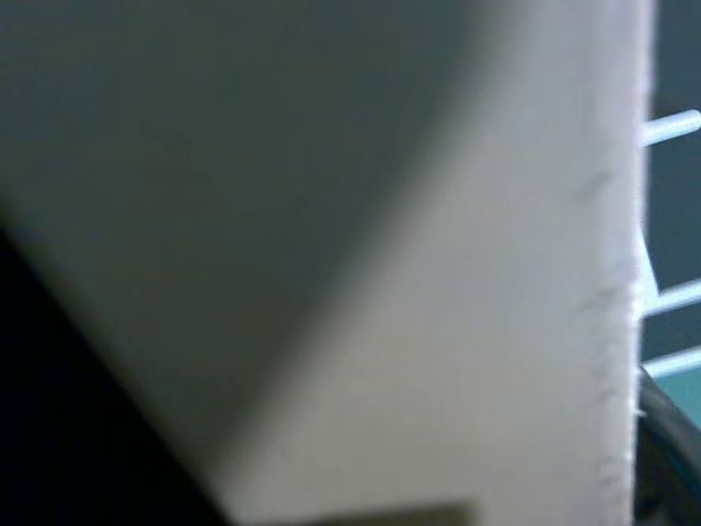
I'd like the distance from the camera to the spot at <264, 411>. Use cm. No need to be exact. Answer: roughly 8 cm
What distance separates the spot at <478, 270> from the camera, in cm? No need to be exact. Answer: roughly 7 cm
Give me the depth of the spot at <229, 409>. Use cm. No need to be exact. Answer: roughly 8 cm
